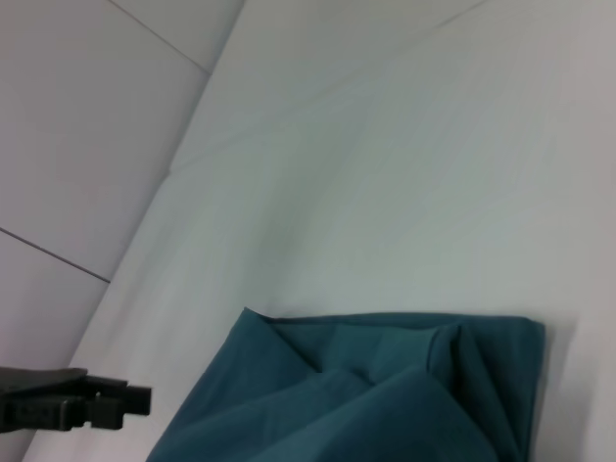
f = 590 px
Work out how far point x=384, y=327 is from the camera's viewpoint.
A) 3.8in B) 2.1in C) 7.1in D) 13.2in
D)

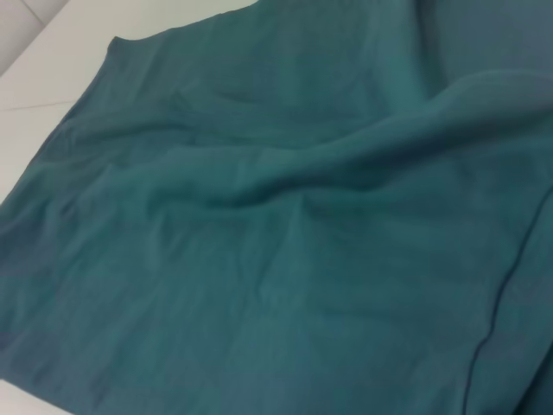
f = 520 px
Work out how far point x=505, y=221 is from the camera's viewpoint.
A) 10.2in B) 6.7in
A)

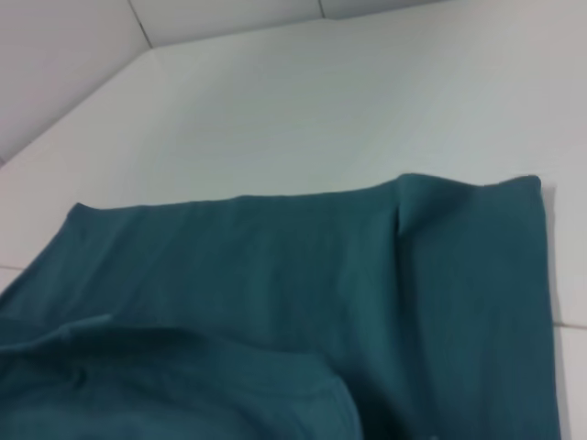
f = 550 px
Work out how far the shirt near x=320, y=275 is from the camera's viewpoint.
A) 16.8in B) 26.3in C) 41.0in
A)

